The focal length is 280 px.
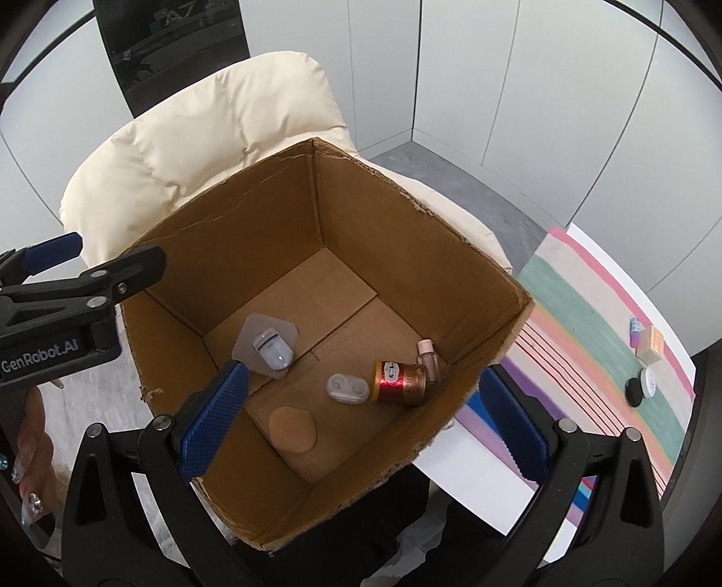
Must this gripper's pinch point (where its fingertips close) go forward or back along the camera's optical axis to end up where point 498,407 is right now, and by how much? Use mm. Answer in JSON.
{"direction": "back", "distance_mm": 40}

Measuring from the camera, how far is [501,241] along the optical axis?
3.278 ft

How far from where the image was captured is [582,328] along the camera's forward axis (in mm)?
347

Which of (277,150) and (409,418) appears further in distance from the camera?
(277,150)

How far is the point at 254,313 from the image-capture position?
0.382 metres

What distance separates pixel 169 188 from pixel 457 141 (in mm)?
1194

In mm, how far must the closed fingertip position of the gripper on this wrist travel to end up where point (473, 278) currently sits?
154

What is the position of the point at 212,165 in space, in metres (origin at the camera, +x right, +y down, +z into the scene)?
(-0.246, -0.199, 0.382)

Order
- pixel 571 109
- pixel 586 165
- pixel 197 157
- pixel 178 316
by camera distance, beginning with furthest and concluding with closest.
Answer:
pixel 586 165, pixel 571 109, pixel 197 157, pixel 178 316

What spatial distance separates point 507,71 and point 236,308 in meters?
1.132

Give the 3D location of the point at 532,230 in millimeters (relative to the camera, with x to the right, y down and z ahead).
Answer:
(732, -238, 1024)

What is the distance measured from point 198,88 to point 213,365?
441 millimetres

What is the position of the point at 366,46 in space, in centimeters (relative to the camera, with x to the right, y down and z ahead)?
(1.6, -89.2, 75.6)

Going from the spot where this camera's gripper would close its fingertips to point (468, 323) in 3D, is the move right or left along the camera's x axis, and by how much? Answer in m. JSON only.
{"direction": "right", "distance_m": 0.112}

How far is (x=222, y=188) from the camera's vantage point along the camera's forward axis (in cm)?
26.0

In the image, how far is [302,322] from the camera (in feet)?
1.336

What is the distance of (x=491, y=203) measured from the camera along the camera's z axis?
1102mm

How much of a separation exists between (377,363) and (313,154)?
0.268 metres

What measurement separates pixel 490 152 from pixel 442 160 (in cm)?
28.4

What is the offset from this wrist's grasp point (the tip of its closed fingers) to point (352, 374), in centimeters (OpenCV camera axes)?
(-1.5, 8.5, 24.2)

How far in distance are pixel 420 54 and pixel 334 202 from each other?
111.7cm

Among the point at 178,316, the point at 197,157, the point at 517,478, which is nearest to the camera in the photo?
the point at 517,478

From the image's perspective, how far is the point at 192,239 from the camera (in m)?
0.274

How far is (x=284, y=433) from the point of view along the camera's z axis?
1.046ft

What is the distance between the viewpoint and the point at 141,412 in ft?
2.290

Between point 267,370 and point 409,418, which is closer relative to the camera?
point 409,418

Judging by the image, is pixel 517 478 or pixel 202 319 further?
pixel 202 319
